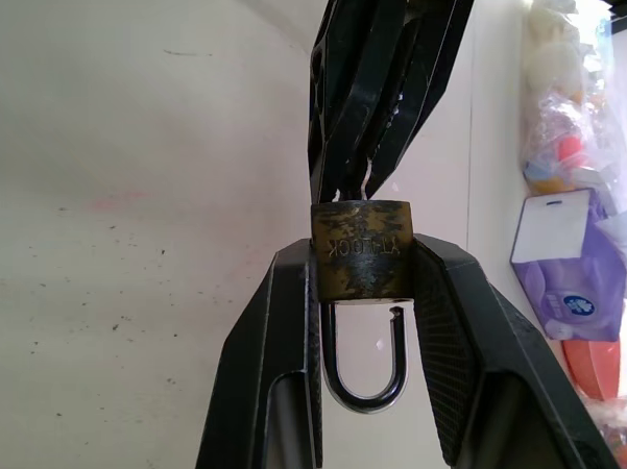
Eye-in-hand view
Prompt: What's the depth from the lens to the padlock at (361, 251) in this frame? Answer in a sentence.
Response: Seen from the camera, the padlock at (361, 251) lies at a depth of 3.7 in.

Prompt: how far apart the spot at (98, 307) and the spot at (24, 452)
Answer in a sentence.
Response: A string stretched from the spot at (98, 307) to the spot at (24, 452) would measure 1.6 in.

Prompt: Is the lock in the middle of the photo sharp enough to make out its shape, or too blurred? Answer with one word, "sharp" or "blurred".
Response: Sharp

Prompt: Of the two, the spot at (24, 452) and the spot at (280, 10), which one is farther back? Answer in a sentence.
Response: Comparing the spot at (280, 10) and the spot at (24, 452), the more distant object is the spot at (280, 10).

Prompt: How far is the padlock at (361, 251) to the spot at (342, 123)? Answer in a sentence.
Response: From the padlock at (361, 251) to the spot at (342, 123) it is 1.2 in.

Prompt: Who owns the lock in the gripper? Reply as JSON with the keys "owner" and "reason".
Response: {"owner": null, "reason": "The photo doesn't show who owns the lock."}

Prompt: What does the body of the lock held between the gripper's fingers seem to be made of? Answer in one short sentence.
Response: It seems to be made of worn, tarnished metal.

